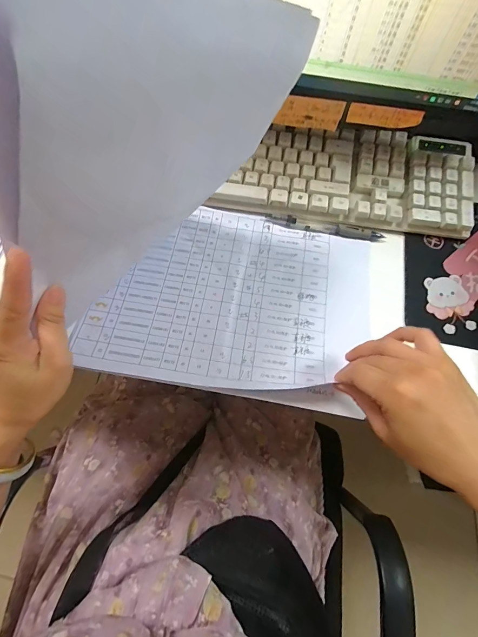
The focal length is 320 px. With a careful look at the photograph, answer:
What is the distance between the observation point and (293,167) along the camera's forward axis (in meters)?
0.382

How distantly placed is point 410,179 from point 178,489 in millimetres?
488

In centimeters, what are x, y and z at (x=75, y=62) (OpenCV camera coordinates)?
(-6.7, -10.5, 13.0)

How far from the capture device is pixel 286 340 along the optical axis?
12.95 inches

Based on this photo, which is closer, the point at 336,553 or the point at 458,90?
the point at 458,90

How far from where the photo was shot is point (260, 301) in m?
0.345

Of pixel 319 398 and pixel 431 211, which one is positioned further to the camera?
pixel 431 211

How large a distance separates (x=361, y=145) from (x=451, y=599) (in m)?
1.206

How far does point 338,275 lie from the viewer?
36.1cm

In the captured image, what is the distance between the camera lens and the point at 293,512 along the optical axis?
0.437 metres

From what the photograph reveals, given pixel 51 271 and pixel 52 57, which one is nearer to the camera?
pixel 52 57

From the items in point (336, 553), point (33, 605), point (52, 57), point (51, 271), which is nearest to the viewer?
point (52, 57)

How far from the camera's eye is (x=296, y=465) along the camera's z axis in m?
0.478

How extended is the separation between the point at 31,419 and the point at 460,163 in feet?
1.682

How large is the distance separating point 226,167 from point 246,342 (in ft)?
0.536

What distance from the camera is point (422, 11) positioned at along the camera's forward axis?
0.270m

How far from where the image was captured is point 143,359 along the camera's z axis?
31.3 cm

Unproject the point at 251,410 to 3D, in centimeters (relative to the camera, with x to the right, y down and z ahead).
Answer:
(2.1, 15.5, 53.9)

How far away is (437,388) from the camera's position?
0.213 metres

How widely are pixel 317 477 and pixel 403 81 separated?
543mm

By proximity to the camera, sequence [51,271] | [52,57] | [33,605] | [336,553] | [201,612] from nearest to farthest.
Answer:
[52,57], [51,271], [201,612], [33,605], [336,553]

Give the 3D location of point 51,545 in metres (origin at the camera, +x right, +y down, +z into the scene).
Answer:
(-0.226, 0.273, 0.384)
